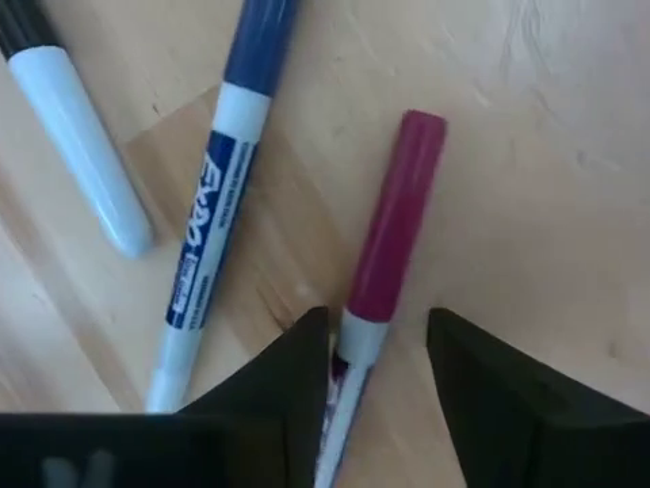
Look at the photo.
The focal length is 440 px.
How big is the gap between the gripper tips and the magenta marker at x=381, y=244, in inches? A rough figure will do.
1 in.

